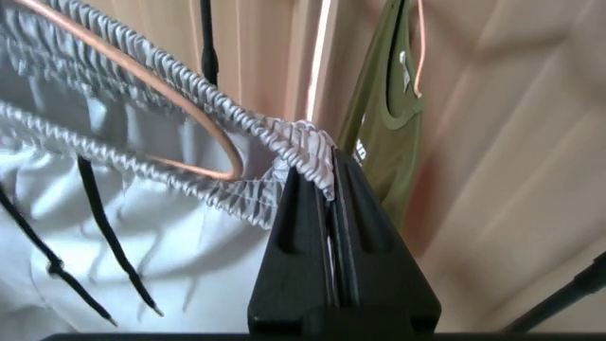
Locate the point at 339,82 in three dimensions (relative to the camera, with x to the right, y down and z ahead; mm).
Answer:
(84, -193, 678)

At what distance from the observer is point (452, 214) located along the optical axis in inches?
30.75

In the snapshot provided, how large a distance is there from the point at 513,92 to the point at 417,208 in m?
0.38

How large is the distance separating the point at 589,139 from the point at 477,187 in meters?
0.21

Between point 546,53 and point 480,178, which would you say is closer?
point 546,53

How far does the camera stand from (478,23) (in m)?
0.49

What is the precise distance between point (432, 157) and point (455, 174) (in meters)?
0.07

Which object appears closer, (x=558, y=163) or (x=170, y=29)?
(x=558, y=163)

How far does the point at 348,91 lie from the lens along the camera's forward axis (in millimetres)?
688

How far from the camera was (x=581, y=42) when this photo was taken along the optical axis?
456 mm

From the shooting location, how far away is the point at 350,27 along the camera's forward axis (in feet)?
1.97

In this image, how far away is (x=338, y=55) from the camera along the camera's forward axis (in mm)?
641

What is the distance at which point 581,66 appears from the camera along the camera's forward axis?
0.47m

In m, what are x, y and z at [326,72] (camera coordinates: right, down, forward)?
(0.054, -0.214, 0.671)

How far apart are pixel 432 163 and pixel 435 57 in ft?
0.83

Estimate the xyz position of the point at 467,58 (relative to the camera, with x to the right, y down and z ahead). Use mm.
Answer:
(286, -195, 531)

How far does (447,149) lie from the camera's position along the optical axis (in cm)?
67.1

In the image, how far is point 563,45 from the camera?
468mm

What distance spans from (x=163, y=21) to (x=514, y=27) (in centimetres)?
79.6

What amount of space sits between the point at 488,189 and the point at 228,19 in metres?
0.71
